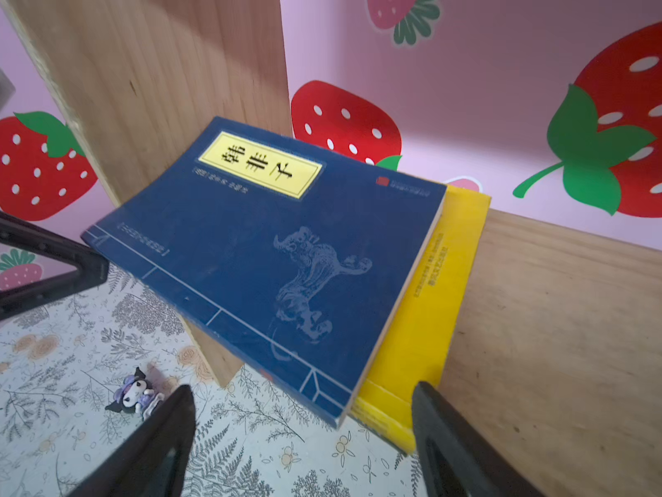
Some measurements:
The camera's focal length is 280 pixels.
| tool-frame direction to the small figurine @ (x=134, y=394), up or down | down |
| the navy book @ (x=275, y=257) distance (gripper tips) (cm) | 6 |
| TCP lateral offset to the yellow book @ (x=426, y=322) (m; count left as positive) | -0.05 |
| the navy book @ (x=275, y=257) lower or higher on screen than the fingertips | higher |
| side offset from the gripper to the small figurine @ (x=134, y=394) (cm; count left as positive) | 20 |
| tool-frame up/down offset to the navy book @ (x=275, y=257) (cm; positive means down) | -2 |
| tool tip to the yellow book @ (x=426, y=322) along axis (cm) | 3 |
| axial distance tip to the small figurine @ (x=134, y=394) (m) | 0.17 |
